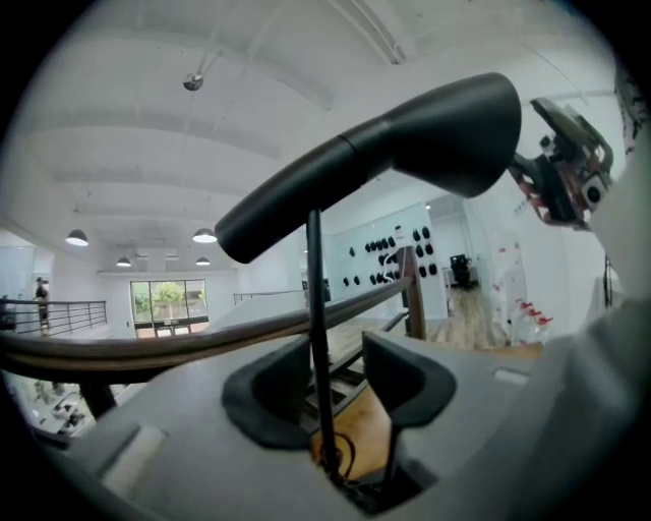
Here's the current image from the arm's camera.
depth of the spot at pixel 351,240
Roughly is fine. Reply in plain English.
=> From where the picture was taken, the spot at pixel 351,240 is about 4.2 m away.
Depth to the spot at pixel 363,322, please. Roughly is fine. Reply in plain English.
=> The depth of the spot at pixel 363,322 is 3.7 m.
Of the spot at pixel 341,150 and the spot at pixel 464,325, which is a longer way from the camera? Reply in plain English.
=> Of the pair the spot at pixel 341,150 and the spot at pixel 464,325, the one farther out is the spot at pixel 464,325.
